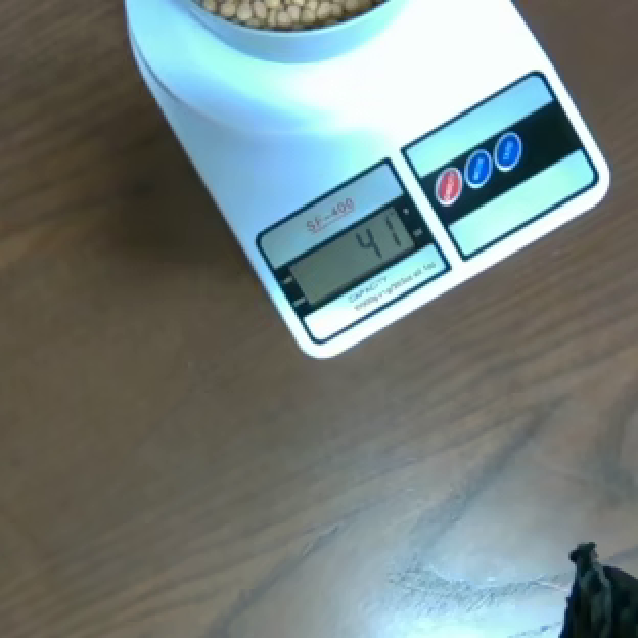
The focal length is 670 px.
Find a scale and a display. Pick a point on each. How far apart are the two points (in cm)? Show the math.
Scale: pixel (387, 142), depth: about 28.2 cm
Display: pixel (373, 244), depth: about 28.5 cm
Gap in the image plane: about 4.3 cm
Depth gap = 28.5 - 28.2 = 0.3 cm
Straight-line distance = sqrt(gap in the image plane^2 + depth gap^2) = sqrt(4.3^2 + 0.3^2) = 4.3 cm
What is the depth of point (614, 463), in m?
0.287
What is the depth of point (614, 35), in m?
0.296
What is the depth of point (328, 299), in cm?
28.7
